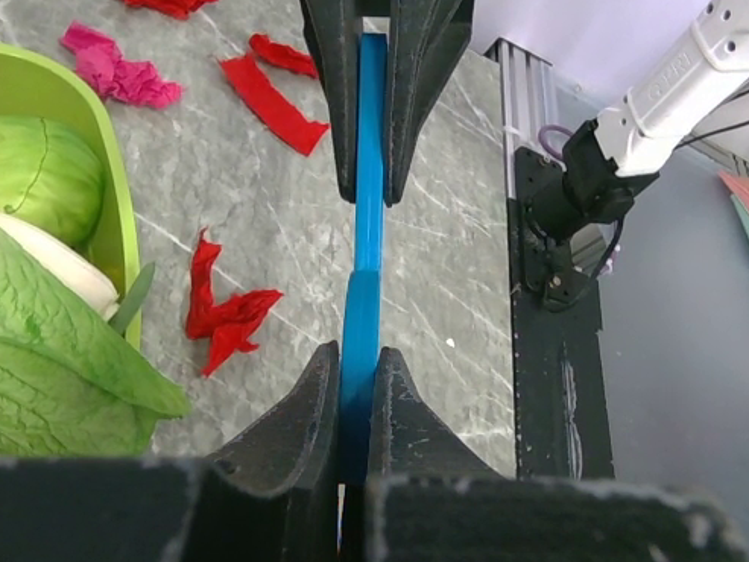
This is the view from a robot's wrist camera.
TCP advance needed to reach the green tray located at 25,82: 10.7 in
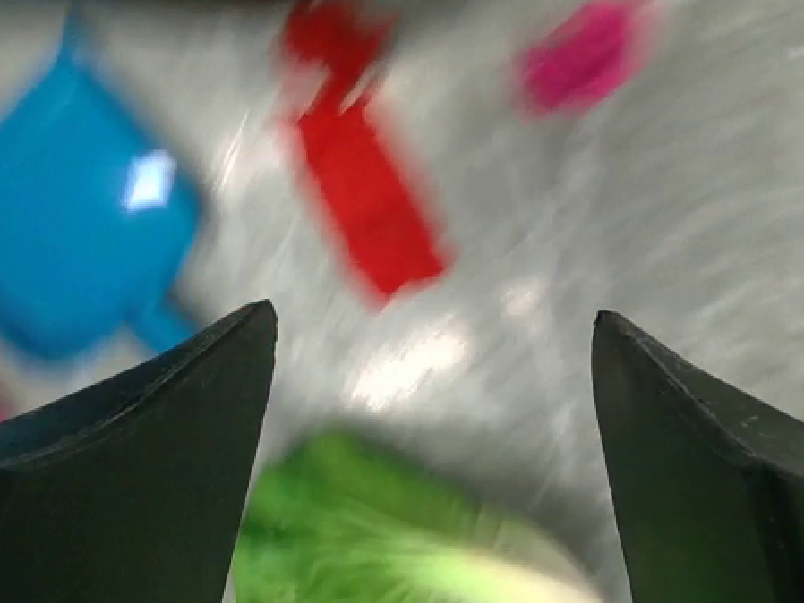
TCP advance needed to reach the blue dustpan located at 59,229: 5.1 in
